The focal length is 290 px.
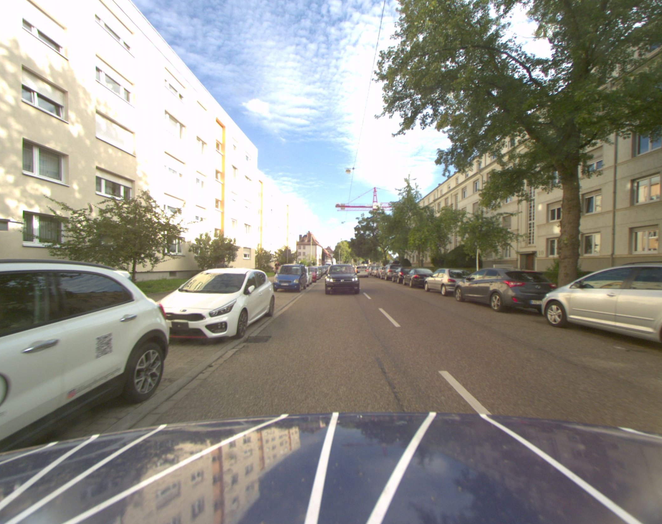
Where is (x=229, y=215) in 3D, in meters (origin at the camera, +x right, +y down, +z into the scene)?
(-10.06, -4.56, 28.99)

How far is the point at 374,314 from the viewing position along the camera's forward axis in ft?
30.6

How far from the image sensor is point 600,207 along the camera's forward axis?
22533 millimetres

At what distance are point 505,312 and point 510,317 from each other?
0.20 meters

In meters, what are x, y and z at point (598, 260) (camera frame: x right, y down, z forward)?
(18.97, -0.09, 19.98)

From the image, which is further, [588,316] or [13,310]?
[588,316]

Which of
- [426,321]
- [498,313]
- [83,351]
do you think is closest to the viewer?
[83,351]

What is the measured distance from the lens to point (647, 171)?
1692 centimetres

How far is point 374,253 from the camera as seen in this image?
7716 cm

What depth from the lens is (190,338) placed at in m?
5.27

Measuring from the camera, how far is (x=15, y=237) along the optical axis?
11.0m

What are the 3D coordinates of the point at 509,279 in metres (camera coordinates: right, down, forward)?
(5.66, 0.57, 8.97)

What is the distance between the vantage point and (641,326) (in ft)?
15.7

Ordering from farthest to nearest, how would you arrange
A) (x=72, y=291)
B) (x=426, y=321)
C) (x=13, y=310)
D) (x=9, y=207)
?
(x=9, y=207) → (x=426, y=321) → (x=72, y=291) → (x=13, y=310)

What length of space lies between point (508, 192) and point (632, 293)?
11.5m

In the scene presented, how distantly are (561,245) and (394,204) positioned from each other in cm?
2309

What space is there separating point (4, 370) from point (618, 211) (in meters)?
27.2

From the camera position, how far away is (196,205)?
76.5 ft

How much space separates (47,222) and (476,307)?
1814 centimetres

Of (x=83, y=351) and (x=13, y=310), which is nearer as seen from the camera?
(x=13, y=310)

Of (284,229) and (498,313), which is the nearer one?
(498,313)

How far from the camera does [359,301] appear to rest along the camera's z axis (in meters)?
12.5

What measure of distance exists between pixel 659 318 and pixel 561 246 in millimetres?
9667
